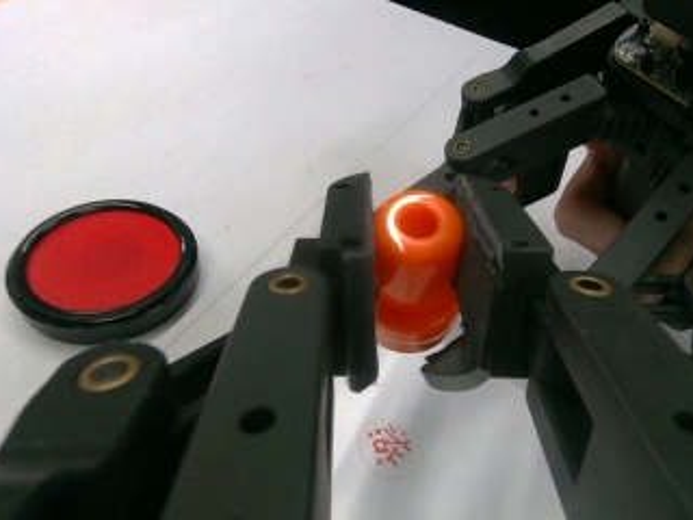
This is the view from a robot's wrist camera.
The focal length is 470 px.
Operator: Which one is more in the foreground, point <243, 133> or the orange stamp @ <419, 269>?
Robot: The orange stamp @ <419, 269>
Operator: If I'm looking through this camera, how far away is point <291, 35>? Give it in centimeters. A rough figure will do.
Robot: 39 centimeters
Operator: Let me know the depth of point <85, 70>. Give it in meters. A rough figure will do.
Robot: 0.31 meters
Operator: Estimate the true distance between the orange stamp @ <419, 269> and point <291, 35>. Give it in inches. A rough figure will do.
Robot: 14 inches
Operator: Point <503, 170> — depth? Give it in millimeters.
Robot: 145 millimeters
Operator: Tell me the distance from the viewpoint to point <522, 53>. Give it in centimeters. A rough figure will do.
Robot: 15 centimeters
